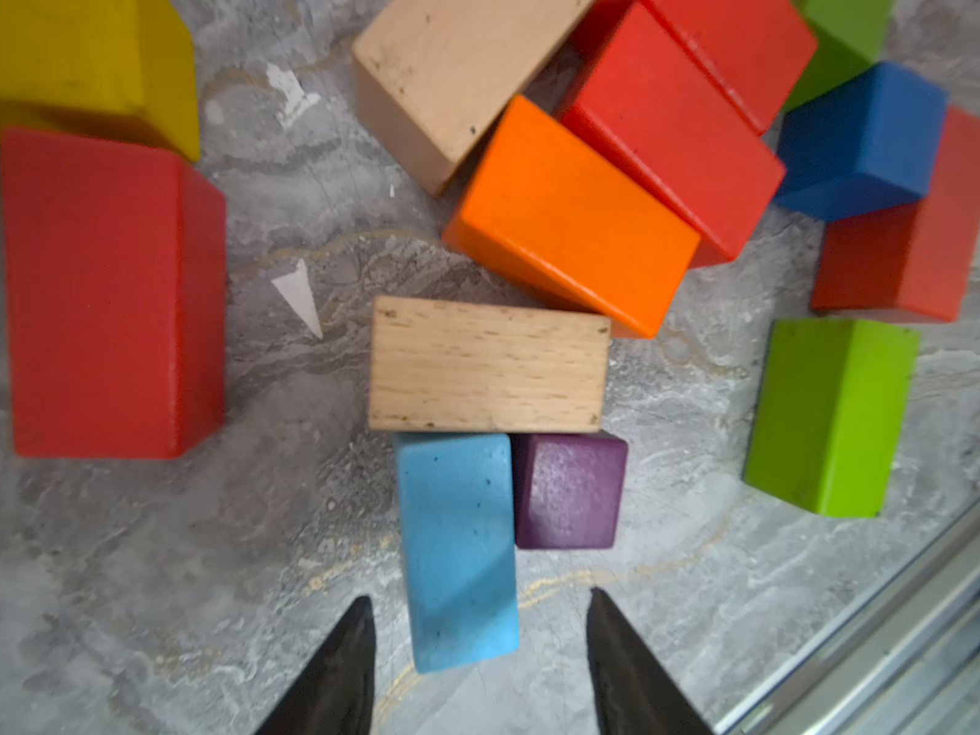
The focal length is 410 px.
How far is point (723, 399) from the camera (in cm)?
15.2
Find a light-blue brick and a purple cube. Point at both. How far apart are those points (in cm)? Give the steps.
Light-blue brick: at (456, 547), depth ≈ 10.1 cm
Purple cube: at (567, 490), depth ≈ 10.7 cm
Offset in the image plane ≈ 3.1 cm
Depth offset = 10.7 - 10.1 = 0.6 cm
Distance = √(offset in the image plane² + depth offset²) = √(3.1² + 0.6²) = 3.2 cm
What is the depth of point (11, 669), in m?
0.105
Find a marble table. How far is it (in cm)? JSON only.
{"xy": [93, 572], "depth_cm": 10.7}
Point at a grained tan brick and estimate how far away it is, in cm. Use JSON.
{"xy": [489, 365], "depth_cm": 9.7}
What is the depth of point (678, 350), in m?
0.144
